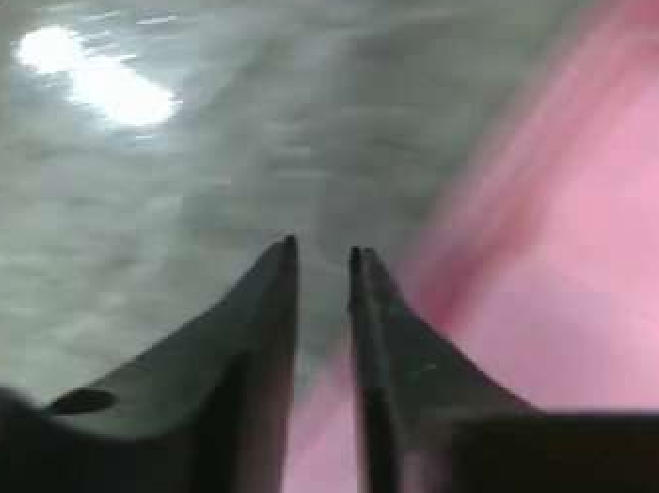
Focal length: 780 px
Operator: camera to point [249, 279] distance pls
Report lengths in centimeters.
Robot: 12.4 centimeters
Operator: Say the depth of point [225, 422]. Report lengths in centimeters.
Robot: 7.3 centimeters
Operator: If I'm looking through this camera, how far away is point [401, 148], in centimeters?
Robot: 16.4 centimeters
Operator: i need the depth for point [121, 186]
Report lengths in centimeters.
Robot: 16.4 centimeters
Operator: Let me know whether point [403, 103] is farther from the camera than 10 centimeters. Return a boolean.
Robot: true
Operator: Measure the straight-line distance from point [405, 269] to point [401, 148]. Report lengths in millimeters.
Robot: 29 millimeters
